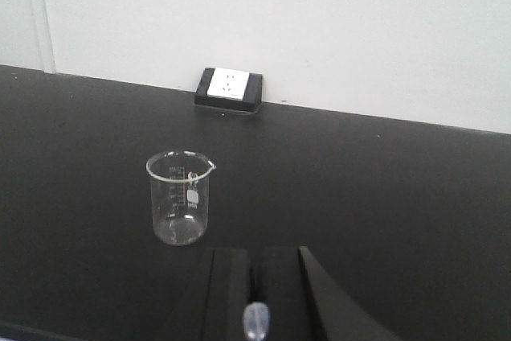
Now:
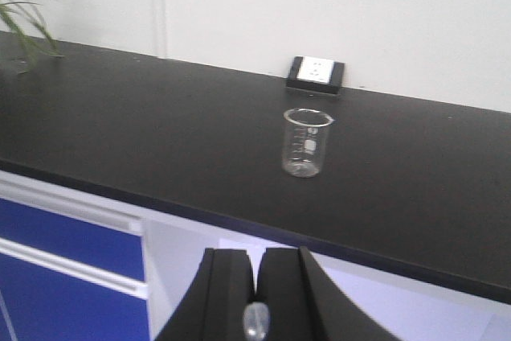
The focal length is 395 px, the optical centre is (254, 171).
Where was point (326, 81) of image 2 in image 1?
[240, 97]
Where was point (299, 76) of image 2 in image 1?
[209, 92]
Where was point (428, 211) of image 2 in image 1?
[342, 290]
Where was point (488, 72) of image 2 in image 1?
[422, 82]
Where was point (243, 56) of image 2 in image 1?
[145, 68]
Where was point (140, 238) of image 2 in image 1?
out of view
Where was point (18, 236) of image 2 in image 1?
out of view
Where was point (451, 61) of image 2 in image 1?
[380, 70]
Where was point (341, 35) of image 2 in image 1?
[256, 42]
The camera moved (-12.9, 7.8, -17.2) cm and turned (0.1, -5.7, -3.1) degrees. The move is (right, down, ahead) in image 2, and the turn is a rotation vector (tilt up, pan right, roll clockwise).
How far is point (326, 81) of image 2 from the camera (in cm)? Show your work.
Match in image 1: (240, 97)
Lens distortion: small
Corrected for the turn = (240, 97) rotated by (-0.1, 5.7, 3.1) degrees = (283, 98)
Shift in x = 283 − 326 = -43 px
Pixels from centre = 283 − 254 = 29 px
Depth = (focal length × move right − pixels from centre × move ahead) / shift = (395 × (-12.9) − 29 × (-17.2)) / (-43) = (-5095.5 − (-498.8)) / (-43) = -4596.7 / (-43) = 106.9 cm
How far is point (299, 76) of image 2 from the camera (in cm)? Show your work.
Match in image 1: (209, 92)
Lens distortion: small
Corrected for the turn = (209, 92) rotated by (-0.1, 5.7, 3.1) degrees = (253, 92)
Shift in x = 253 − 299 = -46 px
Pixels from centre = 253 − 254 = -1 px
Depth = (focal length × move right − pixels from centre × move ahead) / shift = (395 × (-12.9) − (-1) × (-17.2)) / (-46) = (-5095.5 − 17.2) / (-46) = -5112.7 / (-46) = 111.1 cm
